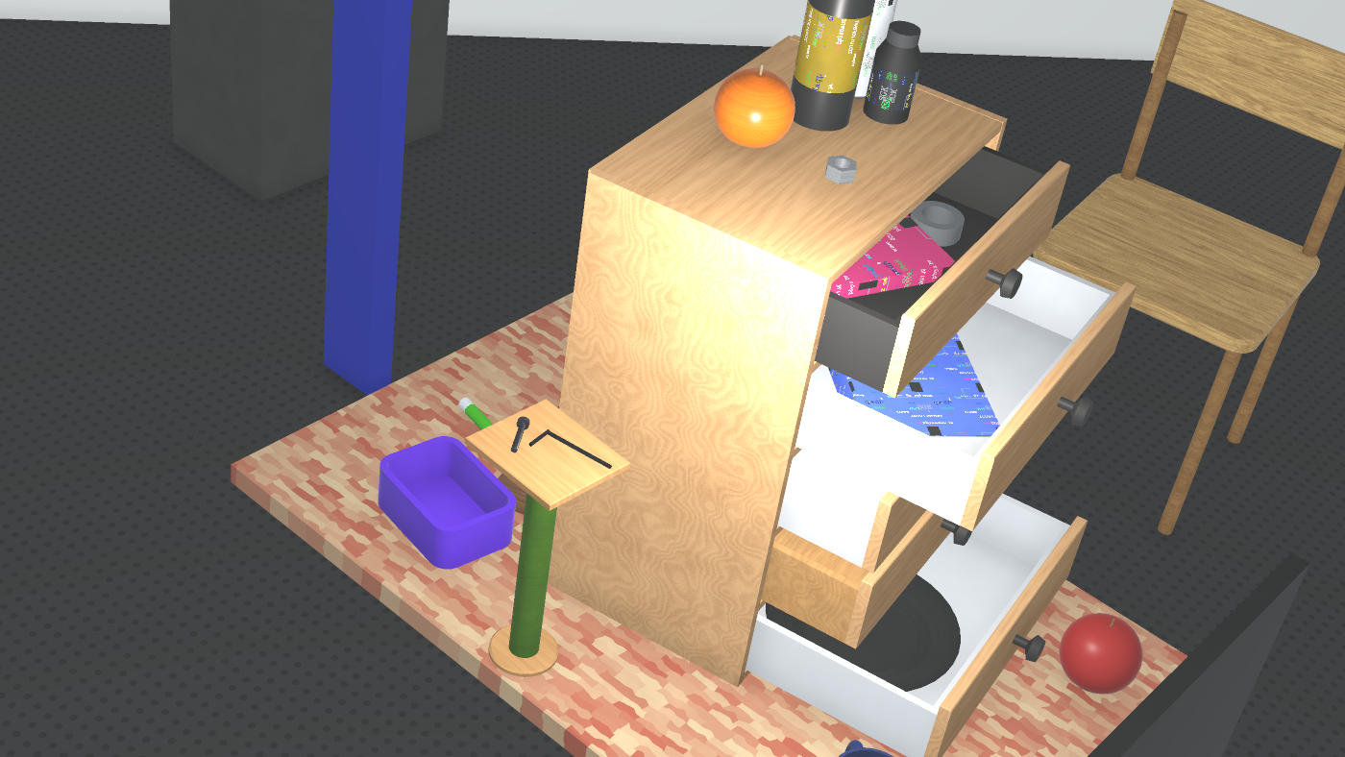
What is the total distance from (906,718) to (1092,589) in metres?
1.751

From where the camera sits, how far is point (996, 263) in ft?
5.519

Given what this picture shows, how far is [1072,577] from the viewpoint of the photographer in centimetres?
341.9

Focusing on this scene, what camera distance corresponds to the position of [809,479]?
1.667 metres

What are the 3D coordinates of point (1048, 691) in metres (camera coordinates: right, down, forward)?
(0.378, 0.314, 1.873)

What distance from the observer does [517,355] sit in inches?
86.68

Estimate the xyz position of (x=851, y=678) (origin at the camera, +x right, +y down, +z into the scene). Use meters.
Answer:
(0.169, 0.283, 1.754)

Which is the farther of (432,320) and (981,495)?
(432,320)

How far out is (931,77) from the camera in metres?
4.970

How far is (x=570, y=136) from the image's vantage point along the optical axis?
4459mm

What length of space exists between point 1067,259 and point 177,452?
1.658 meters

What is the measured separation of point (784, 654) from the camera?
178.7 cm

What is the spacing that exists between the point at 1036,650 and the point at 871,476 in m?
0.328

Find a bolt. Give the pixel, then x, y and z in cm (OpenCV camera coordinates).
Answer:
(522,427), at (-13.5, 4.4, 167.2)

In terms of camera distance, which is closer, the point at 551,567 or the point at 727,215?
the point at 727,215

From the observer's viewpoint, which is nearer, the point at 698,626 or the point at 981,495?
the point at 981,495

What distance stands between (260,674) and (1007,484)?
65.83 inches

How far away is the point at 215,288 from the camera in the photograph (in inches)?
148.69
